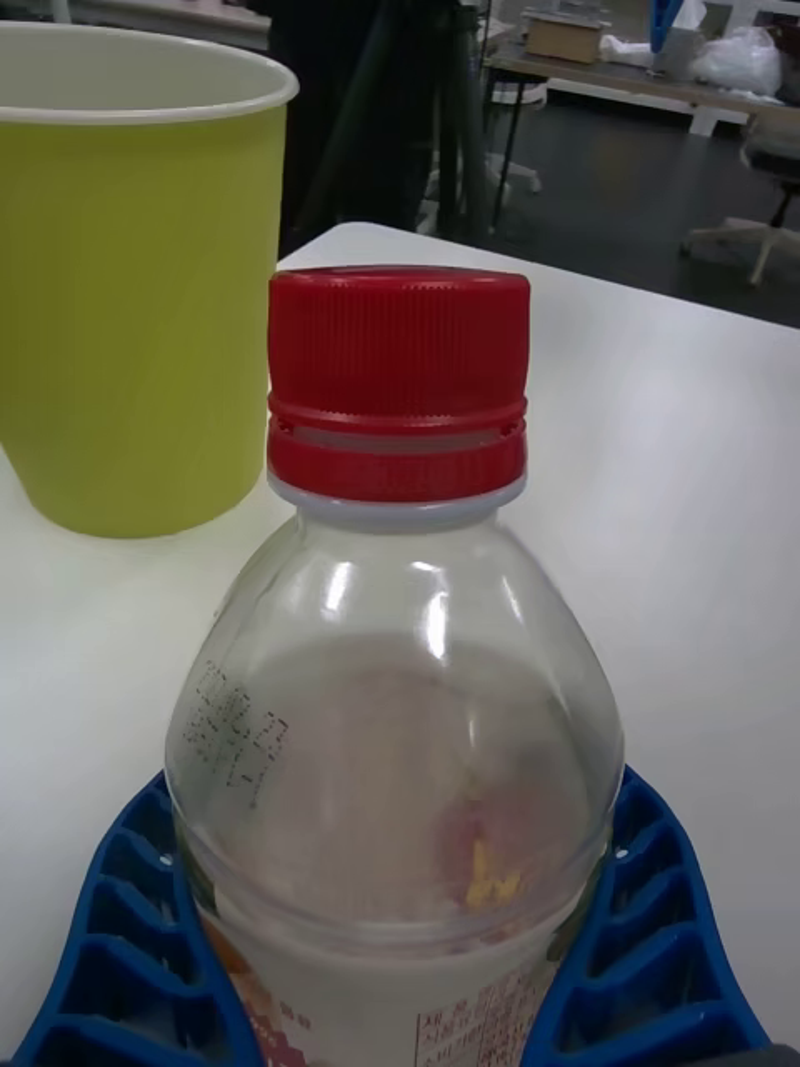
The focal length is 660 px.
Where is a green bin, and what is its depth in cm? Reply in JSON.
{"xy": [135, 300], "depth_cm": 29.4}
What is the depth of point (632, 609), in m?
0.398
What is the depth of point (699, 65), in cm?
217.9
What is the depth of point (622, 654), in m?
0.371
